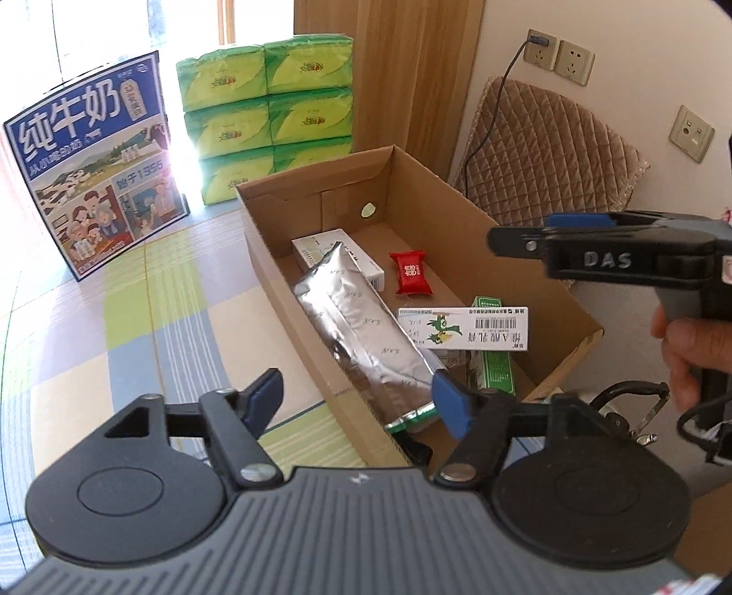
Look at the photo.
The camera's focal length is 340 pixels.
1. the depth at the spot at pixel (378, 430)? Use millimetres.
192 millimetres
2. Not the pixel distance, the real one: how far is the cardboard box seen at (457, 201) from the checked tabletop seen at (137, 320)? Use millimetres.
415 millimetres
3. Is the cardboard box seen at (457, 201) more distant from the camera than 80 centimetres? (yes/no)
no
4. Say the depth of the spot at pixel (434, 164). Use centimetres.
90.7 centimetres
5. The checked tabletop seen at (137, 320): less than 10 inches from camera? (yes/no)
no
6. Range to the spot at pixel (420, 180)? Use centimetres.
39.6 centimetres
